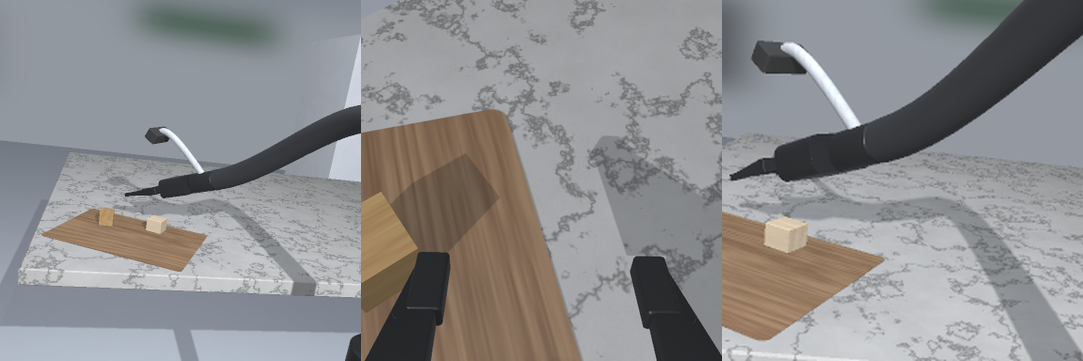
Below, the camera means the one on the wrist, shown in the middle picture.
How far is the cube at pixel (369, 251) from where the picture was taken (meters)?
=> Somewhere near 0.169 m.
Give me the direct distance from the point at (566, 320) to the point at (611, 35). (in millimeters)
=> 171 mm or so.
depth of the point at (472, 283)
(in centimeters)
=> Approximately 19.6 cm.
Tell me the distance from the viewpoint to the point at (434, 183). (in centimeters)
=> Its depth is about 21.8 cm.
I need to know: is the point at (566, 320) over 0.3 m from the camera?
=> no
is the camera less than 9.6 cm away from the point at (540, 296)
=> no
